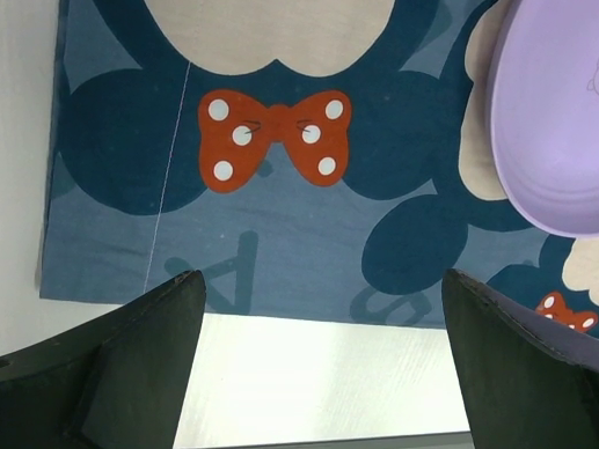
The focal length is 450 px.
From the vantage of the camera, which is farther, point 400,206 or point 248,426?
point 248,426

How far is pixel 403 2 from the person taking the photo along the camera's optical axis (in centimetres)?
20.5

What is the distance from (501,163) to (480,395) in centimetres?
16.2

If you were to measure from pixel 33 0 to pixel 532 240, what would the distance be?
30.4 cm

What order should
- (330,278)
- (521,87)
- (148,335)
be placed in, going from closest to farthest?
(148,335)
(521,87)
(330,278)

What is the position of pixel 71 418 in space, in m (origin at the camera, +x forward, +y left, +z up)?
(0.074, 0.037, -0.031)

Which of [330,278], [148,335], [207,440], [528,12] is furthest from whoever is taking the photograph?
[207,440]

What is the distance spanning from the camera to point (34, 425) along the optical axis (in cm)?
6.5

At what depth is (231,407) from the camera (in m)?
0.31

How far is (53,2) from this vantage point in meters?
0.18

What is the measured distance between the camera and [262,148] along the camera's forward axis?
0.23m

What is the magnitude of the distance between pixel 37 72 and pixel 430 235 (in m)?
0.22

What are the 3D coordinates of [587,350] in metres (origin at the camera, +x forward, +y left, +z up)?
(0.079, -0.052, -0.023)

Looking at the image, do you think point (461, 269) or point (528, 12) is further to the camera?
point (461, 269)

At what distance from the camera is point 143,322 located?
0.10 metres

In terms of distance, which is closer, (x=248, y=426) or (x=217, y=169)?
(x=217, y=169)

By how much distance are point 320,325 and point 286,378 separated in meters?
0.05

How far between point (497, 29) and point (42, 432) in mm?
241

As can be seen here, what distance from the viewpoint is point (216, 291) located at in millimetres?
259

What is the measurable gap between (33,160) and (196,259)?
8.9 centimetres

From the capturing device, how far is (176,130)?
211 mm

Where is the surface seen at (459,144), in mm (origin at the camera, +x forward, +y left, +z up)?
(248, -89, 45)

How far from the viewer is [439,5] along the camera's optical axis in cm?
20.9
